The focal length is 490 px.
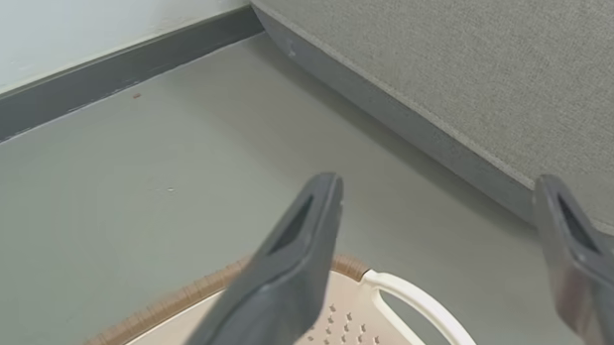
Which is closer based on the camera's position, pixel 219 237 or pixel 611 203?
pixel 611 203

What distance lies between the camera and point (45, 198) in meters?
0.505

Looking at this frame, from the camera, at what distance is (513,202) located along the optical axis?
441mm

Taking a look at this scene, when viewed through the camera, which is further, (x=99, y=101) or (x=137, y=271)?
(x=99, y=101)

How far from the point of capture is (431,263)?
474 millimetres

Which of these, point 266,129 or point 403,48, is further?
point 266,129

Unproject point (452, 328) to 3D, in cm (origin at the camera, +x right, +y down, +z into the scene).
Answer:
(8.4, 9.3, 27.2)

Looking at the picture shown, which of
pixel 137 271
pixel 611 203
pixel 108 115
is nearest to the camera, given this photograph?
pixel 611 203

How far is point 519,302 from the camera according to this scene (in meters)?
0.446

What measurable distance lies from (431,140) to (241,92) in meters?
0.256

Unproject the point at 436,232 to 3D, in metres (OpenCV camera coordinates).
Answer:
(0.137, 0.065, 0.499)

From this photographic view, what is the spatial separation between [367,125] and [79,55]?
310mm

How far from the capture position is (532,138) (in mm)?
378

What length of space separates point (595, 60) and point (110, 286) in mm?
431

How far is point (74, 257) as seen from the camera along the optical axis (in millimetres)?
466

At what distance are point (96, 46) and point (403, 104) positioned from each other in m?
0.327

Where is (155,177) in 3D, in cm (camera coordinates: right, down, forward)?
(-14.7, 0.5, 52.9)

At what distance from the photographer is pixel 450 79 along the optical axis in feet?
1.347

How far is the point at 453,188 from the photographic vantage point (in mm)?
538

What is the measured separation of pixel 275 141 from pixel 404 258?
0.665 feet

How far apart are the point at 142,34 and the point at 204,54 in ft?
0.291

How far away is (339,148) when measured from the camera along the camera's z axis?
22.52 inches

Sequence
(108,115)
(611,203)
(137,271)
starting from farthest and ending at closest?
(108,115)
(137,271)
(611,203)
